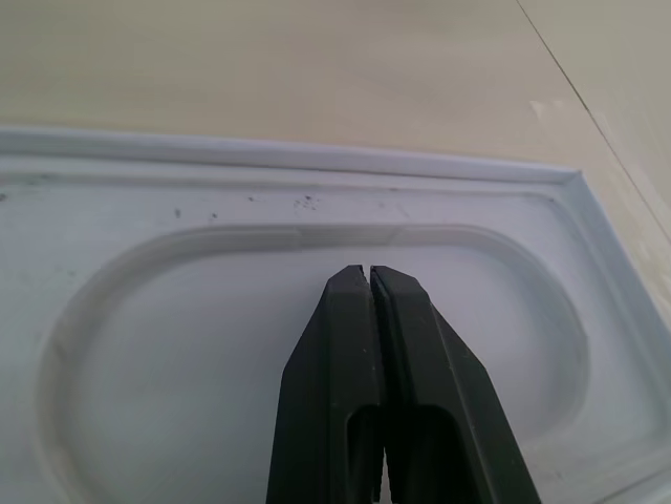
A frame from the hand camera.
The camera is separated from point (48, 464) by 7 cm.
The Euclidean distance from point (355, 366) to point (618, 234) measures 12 cm.
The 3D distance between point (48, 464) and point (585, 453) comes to 12 cm.
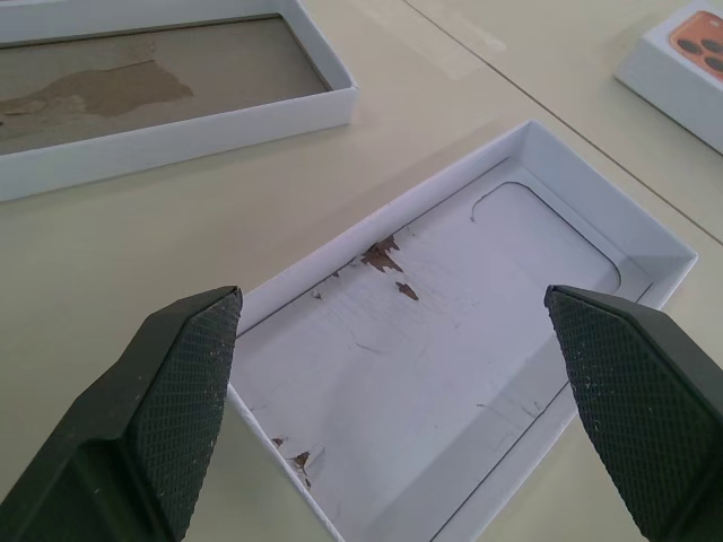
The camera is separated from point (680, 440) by 6 cm.
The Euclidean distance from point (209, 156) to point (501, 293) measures 15 cm.
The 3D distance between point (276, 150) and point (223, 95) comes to 4 cm.
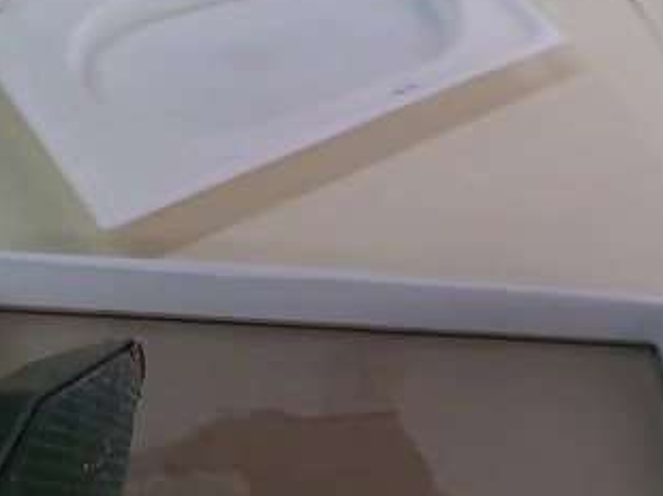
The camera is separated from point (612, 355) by 22 cm.
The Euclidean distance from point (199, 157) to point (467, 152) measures 8 cm.
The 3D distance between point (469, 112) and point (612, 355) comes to 10 cm.
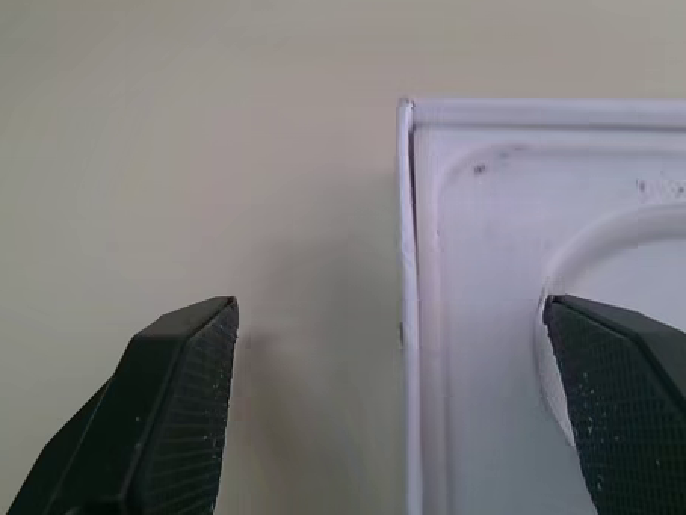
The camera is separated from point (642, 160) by 12 cm.
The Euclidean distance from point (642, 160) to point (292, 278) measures 7 cm.
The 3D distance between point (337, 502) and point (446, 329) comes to 3 cm.
